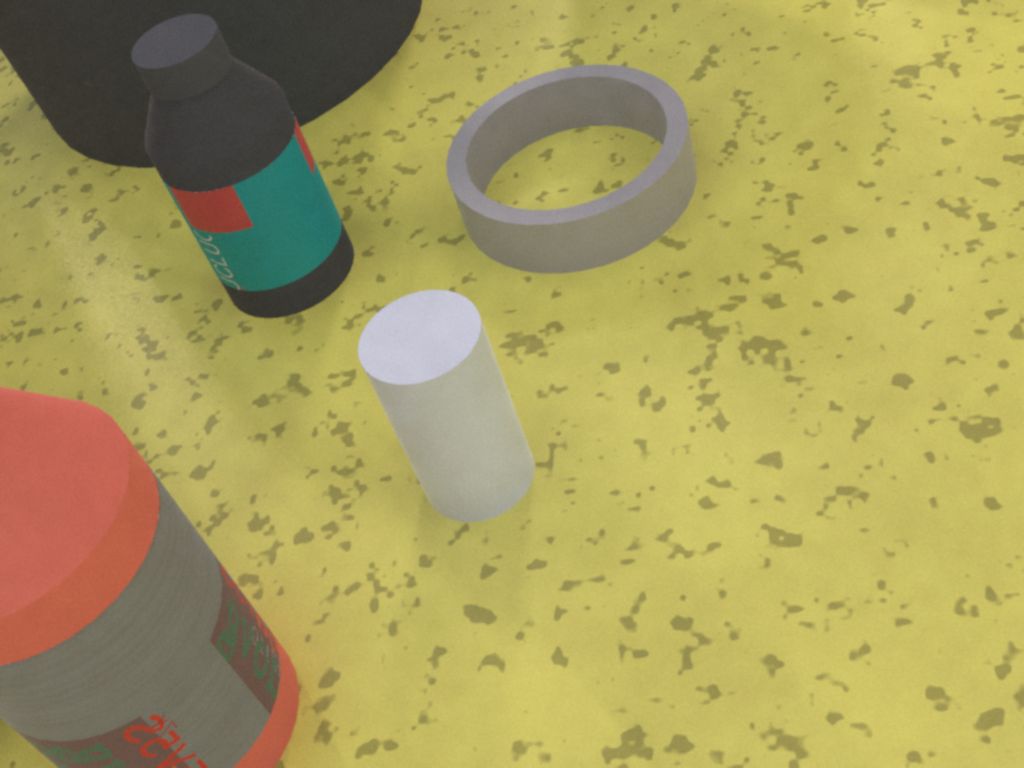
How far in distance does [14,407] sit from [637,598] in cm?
17.7

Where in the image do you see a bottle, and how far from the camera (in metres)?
(240,171), 0.436 metres

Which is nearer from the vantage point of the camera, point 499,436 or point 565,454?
point 499,436

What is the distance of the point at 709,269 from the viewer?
1.467ft

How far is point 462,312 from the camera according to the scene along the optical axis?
36.5 centimetres

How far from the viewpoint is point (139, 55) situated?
16.69 inches

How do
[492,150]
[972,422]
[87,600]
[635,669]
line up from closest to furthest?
1. [87,600]
2. [635,669]
3. [972,422]
4. [492,150]

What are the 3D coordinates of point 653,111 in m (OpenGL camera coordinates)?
(0.054, 0.104, -0.488)

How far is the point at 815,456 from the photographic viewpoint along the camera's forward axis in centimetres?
38.5

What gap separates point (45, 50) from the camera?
53.4 centimetres

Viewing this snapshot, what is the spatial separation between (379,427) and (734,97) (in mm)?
197

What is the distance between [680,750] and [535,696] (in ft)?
0.143

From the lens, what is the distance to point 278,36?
53.4cm

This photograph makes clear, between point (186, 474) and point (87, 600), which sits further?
point (186, 474)

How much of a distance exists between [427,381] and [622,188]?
0.440 ft

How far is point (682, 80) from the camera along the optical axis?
52.1 cm

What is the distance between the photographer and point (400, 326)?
36.8 cm

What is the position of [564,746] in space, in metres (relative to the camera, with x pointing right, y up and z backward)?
(0.014, -0.097, -0.343)
